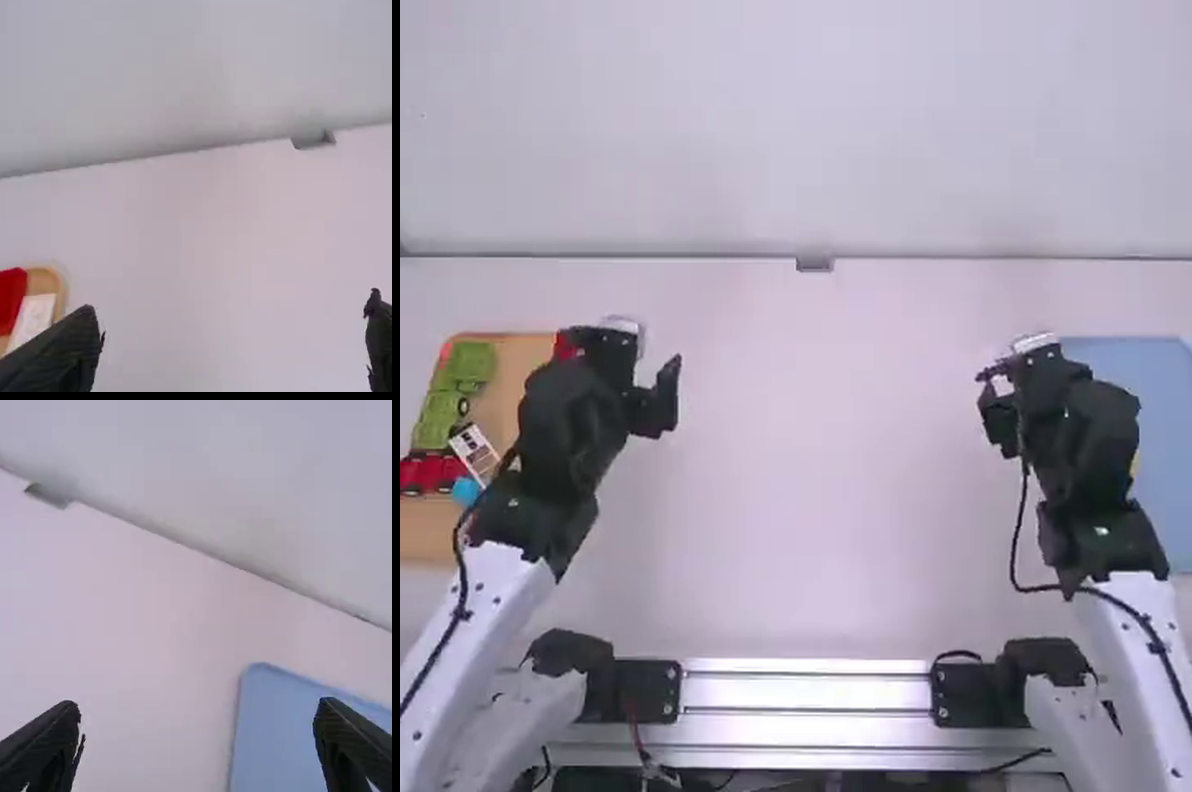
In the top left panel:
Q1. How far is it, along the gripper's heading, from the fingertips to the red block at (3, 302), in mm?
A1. 196 millimeters

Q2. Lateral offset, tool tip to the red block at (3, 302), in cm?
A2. left: 22.9 centimeters

